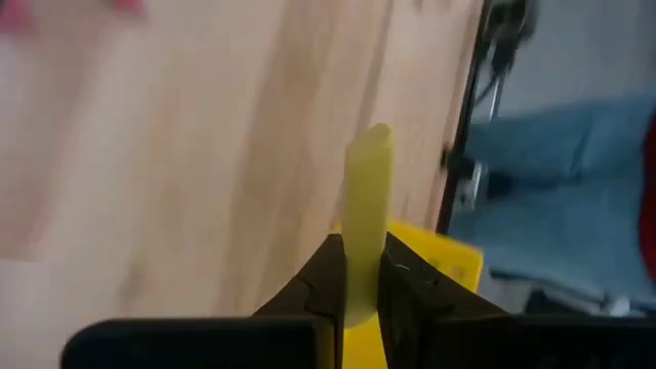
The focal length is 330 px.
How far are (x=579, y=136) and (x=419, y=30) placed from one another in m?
0.415

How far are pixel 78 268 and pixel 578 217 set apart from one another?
0.678 m

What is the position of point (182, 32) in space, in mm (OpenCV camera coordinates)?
(-95, -101, 213)

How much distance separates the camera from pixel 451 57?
1.287 ft

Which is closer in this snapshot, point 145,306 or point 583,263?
point 145,306

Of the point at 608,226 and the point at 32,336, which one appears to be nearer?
the point at 32,336

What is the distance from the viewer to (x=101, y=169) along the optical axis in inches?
7.51

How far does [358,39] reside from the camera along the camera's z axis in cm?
30.3

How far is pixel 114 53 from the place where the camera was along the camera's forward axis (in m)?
0.191

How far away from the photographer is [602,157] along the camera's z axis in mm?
555

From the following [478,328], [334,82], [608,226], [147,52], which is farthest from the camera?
[608,226]

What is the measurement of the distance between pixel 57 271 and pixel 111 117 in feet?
0.297

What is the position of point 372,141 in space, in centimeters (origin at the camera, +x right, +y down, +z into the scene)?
(1.1, -1.2, 8.8)

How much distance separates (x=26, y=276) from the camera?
0.173 metres

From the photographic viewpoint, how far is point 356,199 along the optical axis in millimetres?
87

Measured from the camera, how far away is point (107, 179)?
19.2cm

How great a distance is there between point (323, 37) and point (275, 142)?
10.2 cm
